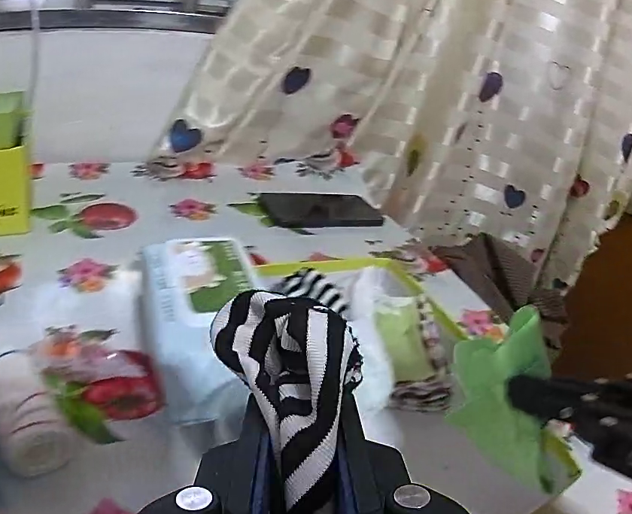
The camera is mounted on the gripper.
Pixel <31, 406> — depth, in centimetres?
Pixel <31, 406> sits about 21 centimetres away.

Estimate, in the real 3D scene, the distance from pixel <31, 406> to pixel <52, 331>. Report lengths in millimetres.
About 121 millimetres.

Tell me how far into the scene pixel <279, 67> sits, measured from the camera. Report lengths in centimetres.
Depth: 57 centimetres.

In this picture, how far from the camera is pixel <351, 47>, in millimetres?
Its depth is about 582 millimetres.

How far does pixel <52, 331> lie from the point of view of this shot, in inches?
Maybe 12 inches.

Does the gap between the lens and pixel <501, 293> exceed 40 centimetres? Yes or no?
Yes.

